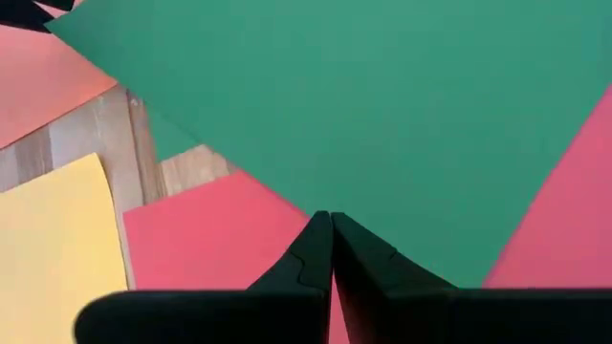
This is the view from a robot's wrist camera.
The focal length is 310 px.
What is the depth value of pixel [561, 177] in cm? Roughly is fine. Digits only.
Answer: 15
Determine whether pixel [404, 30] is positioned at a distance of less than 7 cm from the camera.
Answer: No
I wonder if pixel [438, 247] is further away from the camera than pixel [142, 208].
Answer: No
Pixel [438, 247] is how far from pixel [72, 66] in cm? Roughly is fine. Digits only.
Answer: 28
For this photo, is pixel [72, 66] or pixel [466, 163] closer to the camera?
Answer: pixel [466, 163]
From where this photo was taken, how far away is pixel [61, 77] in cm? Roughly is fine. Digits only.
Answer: 23
